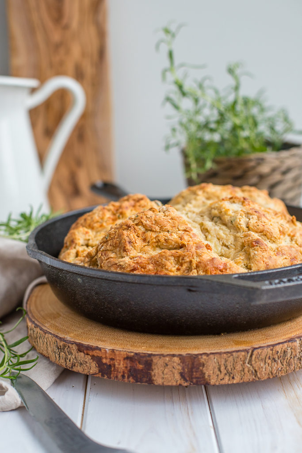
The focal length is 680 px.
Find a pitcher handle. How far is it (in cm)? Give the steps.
Pixel: (64, 123)
Opposite edges: (47, 190), (64, 75)
Size in pixels = √((64 − 47)² + (190 − 75)²) = 116 px
Physical size ≈ 13.5 cm
Distance from the camera = focal length × physical size ÷ size in pixels = 680 × 13.5 ÷ 116 = 79.1 cm
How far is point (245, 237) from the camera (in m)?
0.477
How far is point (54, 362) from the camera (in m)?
0.475
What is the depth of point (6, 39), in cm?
92.5
